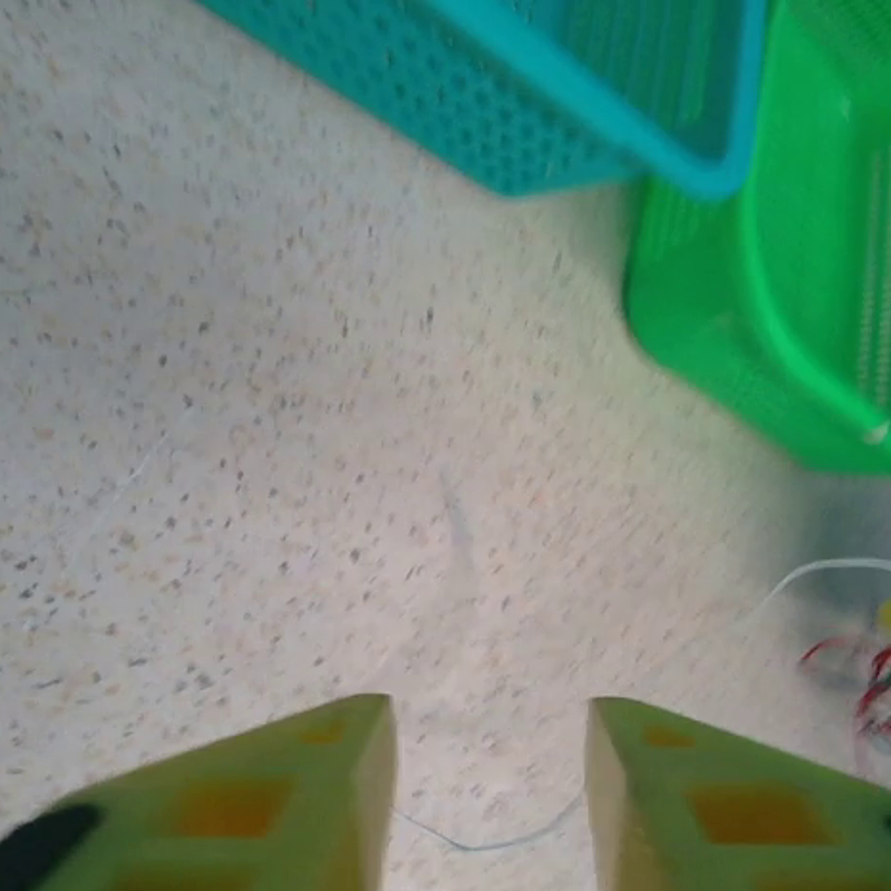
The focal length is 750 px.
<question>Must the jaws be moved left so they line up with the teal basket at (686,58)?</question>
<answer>no</answer>
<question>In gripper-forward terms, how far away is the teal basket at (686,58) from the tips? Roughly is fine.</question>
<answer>Approx. 0.29 m.</answer>
